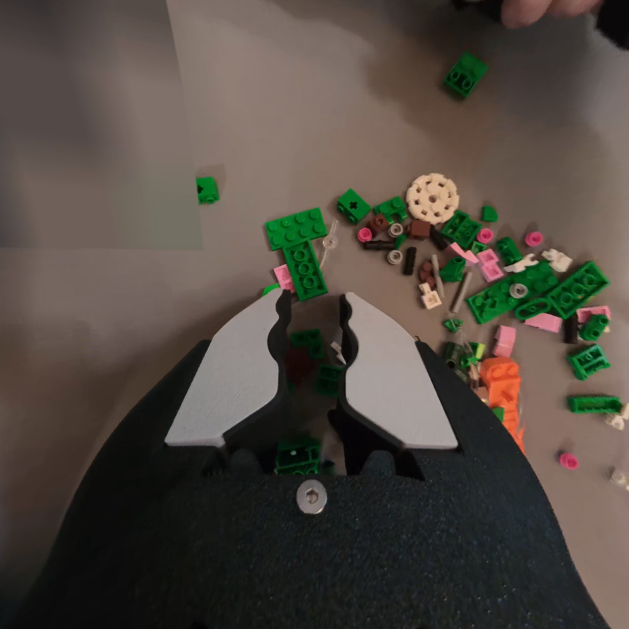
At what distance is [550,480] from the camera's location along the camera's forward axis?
144mm

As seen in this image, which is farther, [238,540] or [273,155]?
[273,155]

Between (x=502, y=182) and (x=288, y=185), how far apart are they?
0.121m

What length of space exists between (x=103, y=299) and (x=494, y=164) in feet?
0.767

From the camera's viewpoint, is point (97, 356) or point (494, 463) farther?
point (97, 356)

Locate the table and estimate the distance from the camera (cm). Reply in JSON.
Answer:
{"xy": [306, 119], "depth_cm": 15.2}

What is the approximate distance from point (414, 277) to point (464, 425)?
0.097 meters

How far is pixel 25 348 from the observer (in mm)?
148

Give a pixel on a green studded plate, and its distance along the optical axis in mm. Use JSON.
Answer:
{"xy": [296, 227], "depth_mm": 147}

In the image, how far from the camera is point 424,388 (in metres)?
0.076

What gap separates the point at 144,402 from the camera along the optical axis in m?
0.071

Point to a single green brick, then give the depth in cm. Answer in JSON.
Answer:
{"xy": [207, 190], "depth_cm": 14.3}

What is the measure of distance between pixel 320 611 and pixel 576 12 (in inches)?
8.96

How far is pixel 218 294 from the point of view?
0.148 m

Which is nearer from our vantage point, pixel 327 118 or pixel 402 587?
pixel 402 587

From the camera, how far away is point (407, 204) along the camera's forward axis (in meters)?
0.150

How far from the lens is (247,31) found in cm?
15.3

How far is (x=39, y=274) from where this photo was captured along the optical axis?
14.9 centimetres

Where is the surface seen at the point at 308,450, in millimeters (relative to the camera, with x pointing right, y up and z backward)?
(-3, -70, -136)

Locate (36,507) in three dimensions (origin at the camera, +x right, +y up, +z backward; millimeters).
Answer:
(-152, -106, -145)
